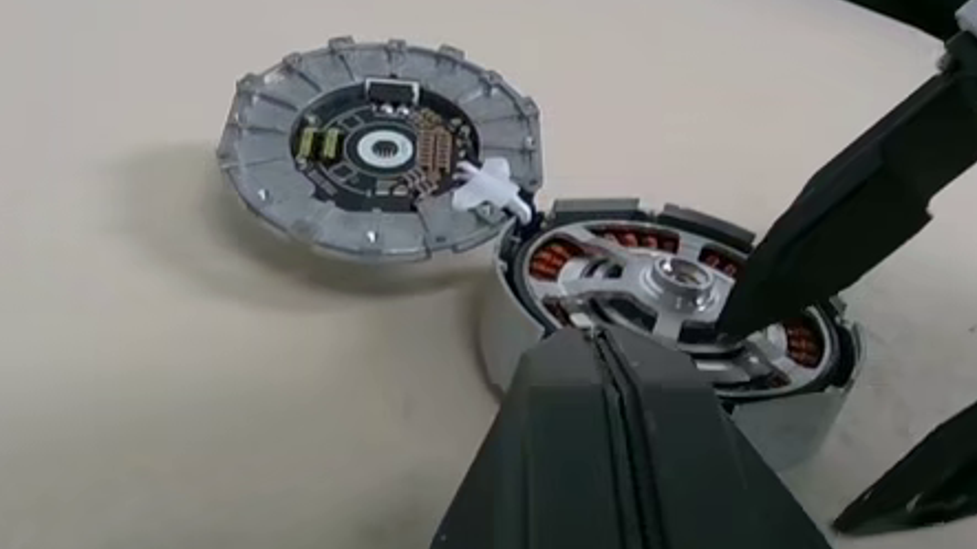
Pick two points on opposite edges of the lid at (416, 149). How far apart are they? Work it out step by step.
Real span ≈ 8.5 cm
Endpoints: (219, 149), (539, 149)
Apparent span = 539 - 219 = 320 px
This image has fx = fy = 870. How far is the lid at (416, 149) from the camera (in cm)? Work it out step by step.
Depth = focal length · real span / apparent span = 870 · 8.5 / 320 = 23.1 cm
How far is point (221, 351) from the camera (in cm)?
20.2
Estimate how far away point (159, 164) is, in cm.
26.9
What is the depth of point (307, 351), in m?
0.21
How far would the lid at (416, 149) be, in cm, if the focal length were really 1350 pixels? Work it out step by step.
Depth = focal length · real span / apparent span = 1350 · 8.5 / 320 = 35.9 cm
